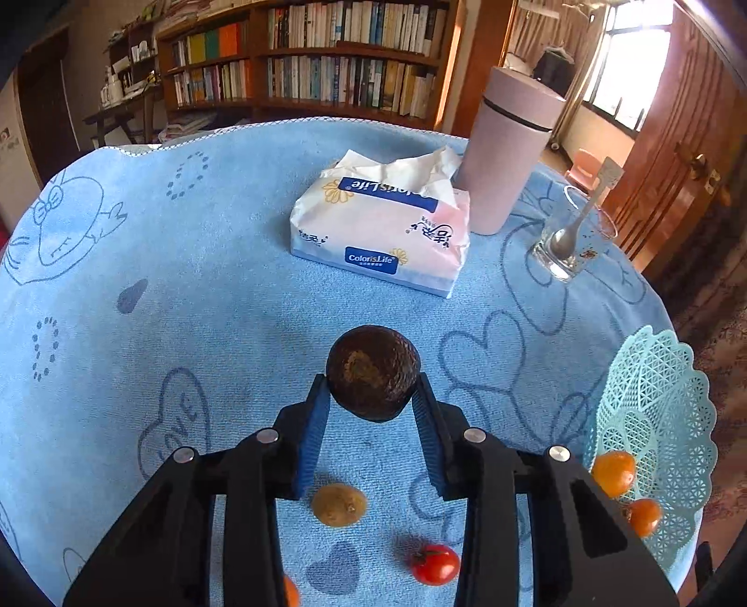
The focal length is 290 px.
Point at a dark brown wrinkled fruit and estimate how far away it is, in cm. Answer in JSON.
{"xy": [372, 363], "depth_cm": 10.5}
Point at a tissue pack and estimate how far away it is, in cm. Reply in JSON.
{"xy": [392, 222], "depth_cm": 18.5}
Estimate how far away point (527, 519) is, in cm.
12.5
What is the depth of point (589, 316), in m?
0.220
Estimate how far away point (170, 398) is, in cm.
14.8
